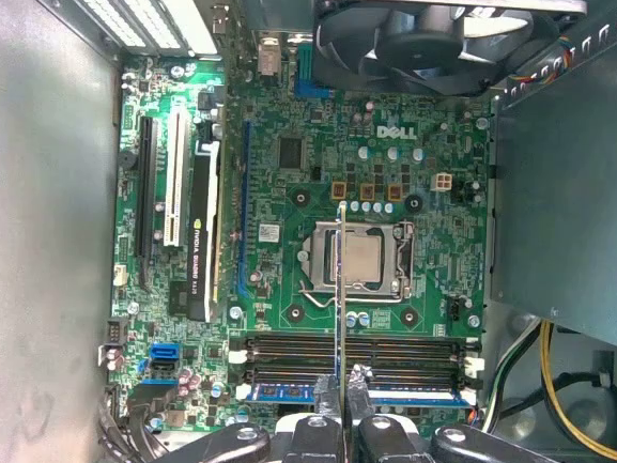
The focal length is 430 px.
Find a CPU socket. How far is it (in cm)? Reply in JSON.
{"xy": [378, 263], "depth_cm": 27.4}
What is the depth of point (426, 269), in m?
0.282
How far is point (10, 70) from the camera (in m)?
0.180
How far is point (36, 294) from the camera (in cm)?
20.3
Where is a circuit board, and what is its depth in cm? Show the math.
Position in the image: (297, 154)
Opposite edges: (114, 237), (483, 252)
Size in pixels = sqrt((483 - 114)**2 + (252 - 237)**2) = 369 px
Actual size ~ 24.3 cm
Distance from the camera = focal length * actual size / size in pixels = 430 * 24.3 / 369 = 28.3 cm
